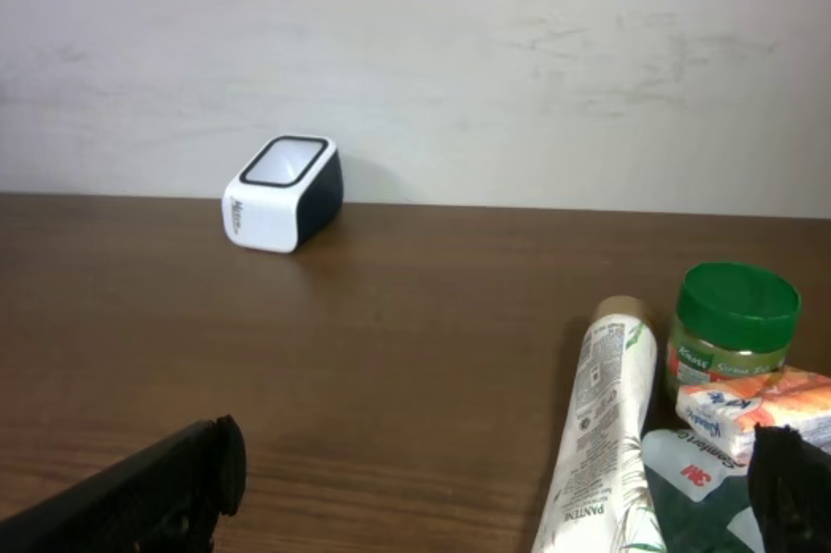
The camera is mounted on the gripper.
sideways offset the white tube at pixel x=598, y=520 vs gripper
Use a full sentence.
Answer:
The left/right gap between the gripper fingers and the white tube at pixel x=598, y=520 measures 2 inches right.
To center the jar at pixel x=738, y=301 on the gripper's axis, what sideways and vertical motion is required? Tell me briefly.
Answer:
It's 6 inches right and 3 inches down.
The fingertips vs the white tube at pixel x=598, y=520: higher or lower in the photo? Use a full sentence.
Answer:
In the photo, the fingertips appear higher than the white tube at pixel x=598, y=520.
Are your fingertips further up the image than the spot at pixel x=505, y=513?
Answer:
Yes.
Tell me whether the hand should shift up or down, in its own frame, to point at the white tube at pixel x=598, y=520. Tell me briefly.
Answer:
Shift down.
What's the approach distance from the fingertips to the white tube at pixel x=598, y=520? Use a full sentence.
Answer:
The approach depth from the fingertips to the white tube at pixel x=598, y=520 is about 3 inches.
